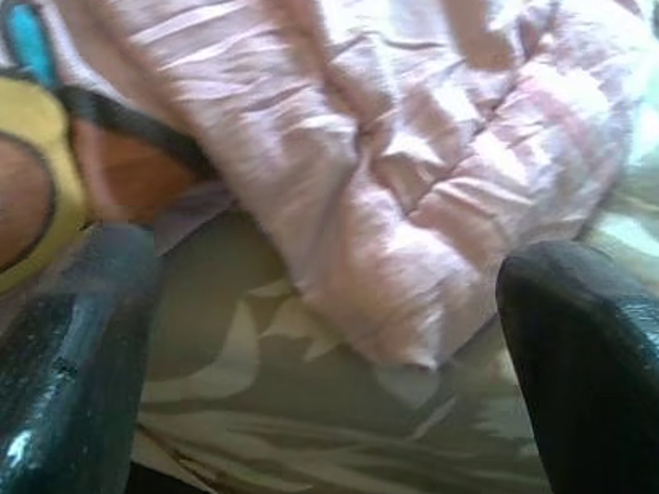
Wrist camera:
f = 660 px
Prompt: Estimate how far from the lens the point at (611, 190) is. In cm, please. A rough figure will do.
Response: About 24 centimeters

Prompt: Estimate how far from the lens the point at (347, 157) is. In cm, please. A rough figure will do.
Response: About 21 centimeters

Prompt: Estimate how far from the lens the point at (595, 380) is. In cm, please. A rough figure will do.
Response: About 7 centimeters

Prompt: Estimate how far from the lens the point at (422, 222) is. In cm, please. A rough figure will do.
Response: About 21 centimeters

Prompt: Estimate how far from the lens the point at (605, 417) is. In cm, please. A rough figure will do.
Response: About 7 centimeters

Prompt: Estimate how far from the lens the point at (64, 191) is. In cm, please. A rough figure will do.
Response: About 18 centimeters

